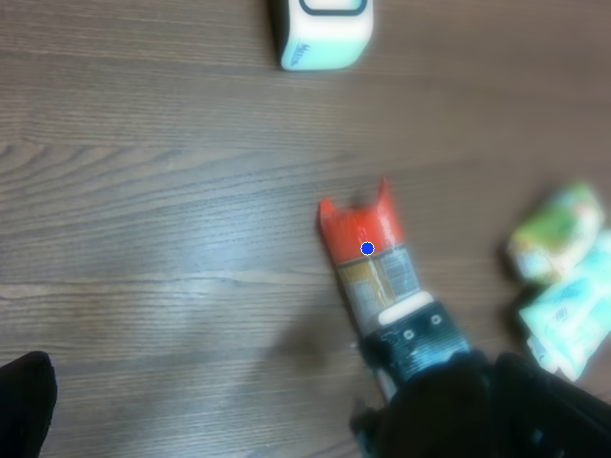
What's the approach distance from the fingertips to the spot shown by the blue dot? 26.2 centimetres ahead.
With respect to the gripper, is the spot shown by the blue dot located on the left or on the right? The answer is right.
